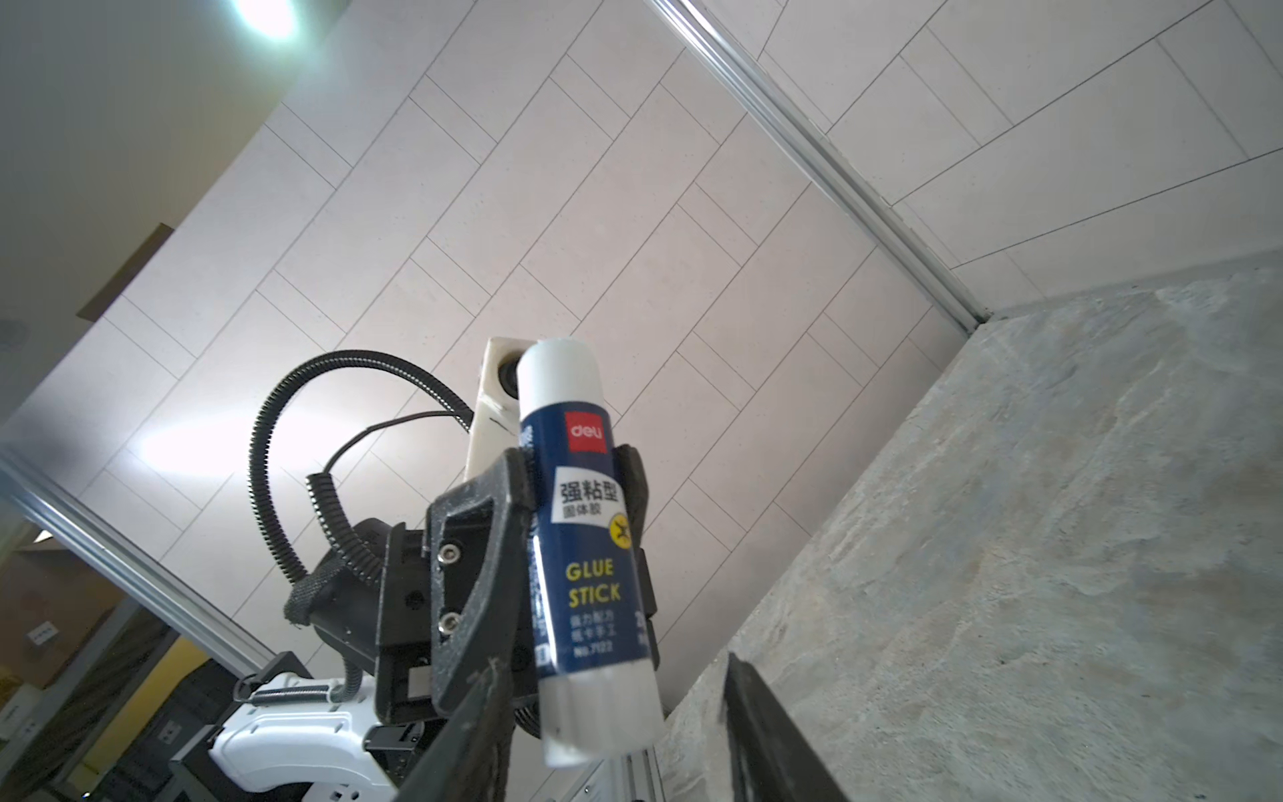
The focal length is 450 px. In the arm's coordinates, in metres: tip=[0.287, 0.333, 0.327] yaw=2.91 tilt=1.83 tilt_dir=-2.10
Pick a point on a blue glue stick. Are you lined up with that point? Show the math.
Blue glue stick: at (583, 542)
Going straight down, the gripper lands at: (613, 690)
Gap right in the picture ≈ 0.016 m (measured parallel to the ground, though from here the point appears left of the landing spot)
Gap up in the picture ≈ 0.007 m
Picture right, in the arm's axes = (cos(yaw), sin(yaw)) = (cos(2.91), sin(2.91)) = (-0.973, 0.230)
Picture up, in the arm's axes = (-sin(yaw), cos(yaw)) = (-0.230, -0.973)
Move = gap right × picture right + gap up × picture up = 0.016 × (-0.973, 0.230) + 0.007 × (-0.230, -0.973) = (-0.017, -0.003) m
Target = tip + move = (0.287, 0.333) + (-0.017, -0.003) = (0.270, 0.330) m
Distance to move = √((-0.017)² + (-0.003)²) = 0.017 m
Lined up (within 0.02 m)? 0.017 < 0.02, so yes
